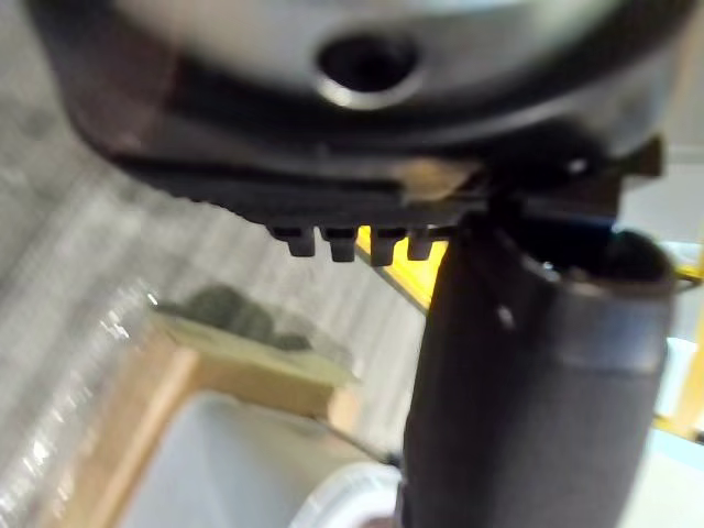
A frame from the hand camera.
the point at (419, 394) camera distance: 6.7 cm
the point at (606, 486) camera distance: 5.0 cm
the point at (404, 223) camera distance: 7.9 cm
